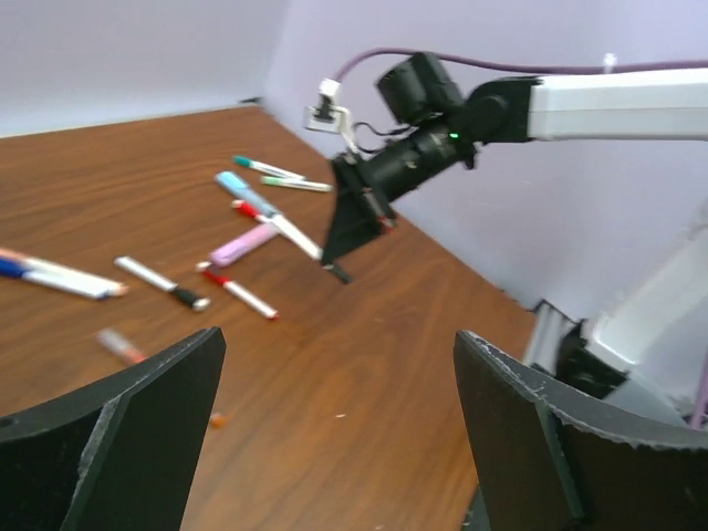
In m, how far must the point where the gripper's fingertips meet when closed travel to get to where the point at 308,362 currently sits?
0.356

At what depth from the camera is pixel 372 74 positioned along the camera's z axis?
32.03 inches

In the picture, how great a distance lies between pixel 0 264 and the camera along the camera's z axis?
15.82 inches

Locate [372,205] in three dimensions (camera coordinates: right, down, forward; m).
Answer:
(0.012, -0.068, 0.459)

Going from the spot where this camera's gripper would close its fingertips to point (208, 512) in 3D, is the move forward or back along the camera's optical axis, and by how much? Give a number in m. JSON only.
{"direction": "forward", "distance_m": 0.195}

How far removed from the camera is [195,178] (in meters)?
0.635

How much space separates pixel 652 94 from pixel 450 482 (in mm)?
416

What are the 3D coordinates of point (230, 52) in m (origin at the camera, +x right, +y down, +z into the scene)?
(-0.242, -0.401, 0.793)

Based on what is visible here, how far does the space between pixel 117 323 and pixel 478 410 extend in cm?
40.9

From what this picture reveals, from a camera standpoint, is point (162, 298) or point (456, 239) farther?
point (456, 239)

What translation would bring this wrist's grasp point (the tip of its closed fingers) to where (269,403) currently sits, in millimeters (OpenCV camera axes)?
(-84, 111, 286)

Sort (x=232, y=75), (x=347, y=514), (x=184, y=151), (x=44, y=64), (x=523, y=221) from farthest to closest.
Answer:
(x=232, y=75) > (x=523, y=221) > (x=184, y=151) > (x=44, y=64) > (x=347, y=514)

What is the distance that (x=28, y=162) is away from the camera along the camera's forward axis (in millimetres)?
519

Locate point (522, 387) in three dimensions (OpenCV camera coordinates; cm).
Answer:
(3.5, 2.6, 9.3)

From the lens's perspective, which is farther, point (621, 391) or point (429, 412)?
point (621, 391)

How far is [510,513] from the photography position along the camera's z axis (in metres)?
0.095

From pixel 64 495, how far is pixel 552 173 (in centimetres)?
77.7

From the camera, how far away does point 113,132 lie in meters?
0.630

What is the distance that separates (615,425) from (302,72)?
935mm

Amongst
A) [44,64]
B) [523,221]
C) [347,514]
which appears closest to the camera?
[347,514]

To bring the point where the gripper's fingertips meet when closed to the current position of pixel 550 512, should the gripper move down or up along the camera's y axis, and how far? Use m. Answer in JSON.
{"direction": "down", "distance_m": 0.019}

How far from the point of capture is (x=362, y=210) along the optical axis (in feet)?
1.560

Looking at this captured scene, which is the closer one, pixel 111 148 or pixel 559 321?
pixel 111 148

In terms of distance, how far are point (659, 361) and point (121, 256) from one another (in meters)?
0.860

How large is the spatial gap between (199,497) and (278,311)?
0.734 feet

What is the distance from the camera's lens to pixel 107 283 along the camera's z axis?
0.438m

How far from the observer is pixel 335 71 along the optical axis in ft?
2.775
